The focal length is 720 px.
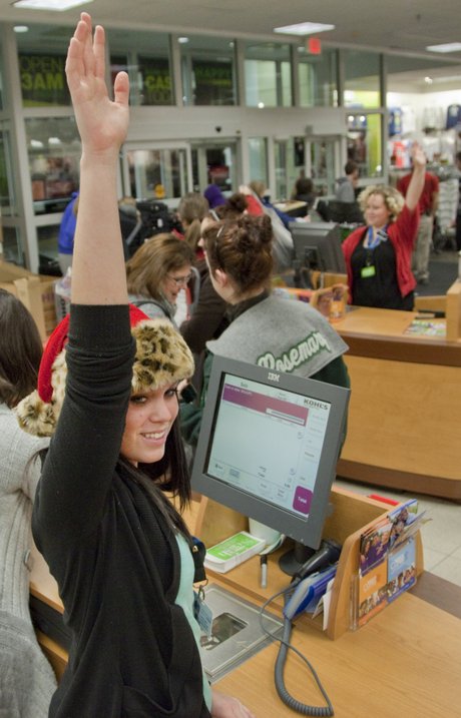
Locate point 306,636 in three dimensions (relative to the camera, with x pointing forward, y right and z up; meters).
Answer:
(1.63, 0.17, -0.63)

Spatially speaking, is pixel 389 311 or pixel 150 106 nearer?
pixel 389 311

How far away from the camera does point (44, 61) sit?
8.66 metres

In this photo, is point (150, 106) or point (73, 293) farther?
point (150, 106)

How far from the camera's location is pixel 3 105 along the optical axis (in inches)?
333

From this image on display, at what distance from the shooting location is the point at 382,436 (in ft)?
13.8

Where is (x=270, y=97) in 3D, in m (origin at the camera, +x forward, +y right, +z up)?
(11.84, 0.65, 4.30)

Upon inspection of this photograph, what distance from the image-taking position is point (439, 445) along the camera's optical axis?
13.1ft

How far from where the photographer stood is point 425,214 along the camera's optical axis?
9.98 metres

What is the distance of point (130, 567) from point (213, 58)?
10.8 meters

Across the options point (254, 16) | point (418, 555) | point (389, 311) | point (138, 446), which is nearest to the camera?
point (138, 446)

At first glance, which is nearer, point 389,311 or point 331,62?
point 389,311

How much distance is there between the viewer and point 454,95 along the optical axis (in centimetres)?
1916

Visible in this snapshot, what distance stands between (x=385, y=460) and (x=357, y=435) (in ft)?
0.73

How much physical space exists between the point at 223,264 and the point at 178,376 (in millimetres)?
1269

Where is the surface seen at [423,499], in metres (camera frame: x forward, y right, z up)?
(4.13, 1.11, -0.81)

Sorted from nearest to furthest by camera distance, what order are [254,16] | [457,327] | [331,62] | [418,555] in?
[418,555]
[457,327]
[254,16]
[331,62]

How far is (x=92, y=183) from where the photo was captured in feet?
3.14

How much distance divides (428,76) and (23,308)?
18254 mm

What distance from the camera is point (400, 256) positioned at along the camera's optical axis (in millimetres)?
4816

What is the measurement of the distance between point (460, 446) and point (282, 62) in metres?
9.53

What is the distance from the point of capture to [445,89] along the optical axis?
19.3 m

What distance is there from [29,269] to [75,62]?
814cm
